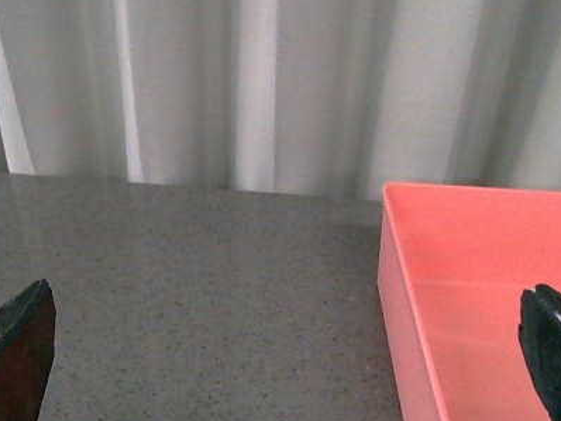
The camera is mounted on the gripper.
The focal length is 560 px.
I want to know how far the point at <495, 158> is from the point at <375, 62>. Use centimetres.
20.4 centimetres

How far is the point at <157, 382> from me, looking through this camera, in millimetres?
445 millimetres

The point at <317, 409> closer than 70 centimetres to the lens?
yes

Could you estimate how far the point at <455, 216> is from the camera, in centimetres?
52.9 centimetres

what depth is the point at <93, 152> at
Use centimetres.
73.0 centimetres

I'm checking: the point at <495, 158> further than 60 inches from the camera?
no

